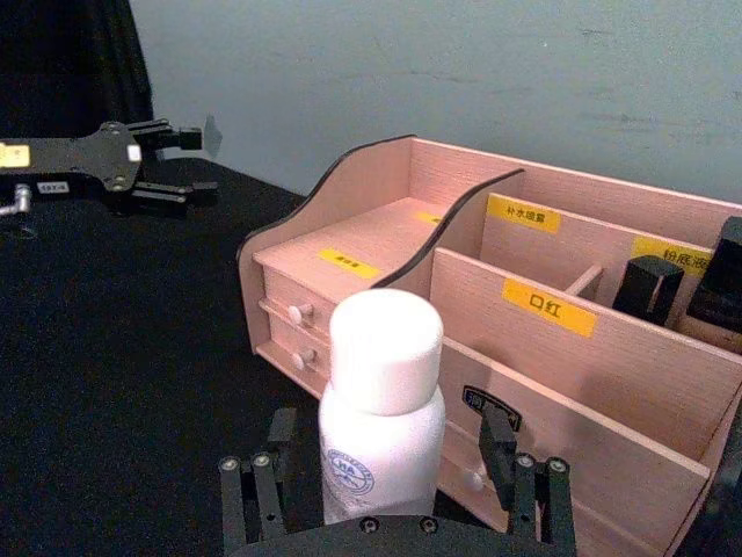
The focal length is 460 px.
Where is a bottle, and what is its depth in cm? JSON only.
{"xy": [383, 411], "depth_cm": 14.0}
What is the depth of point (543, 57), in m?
0.383
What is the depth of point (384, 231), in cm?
35.3
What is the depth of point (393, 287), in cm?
26.3
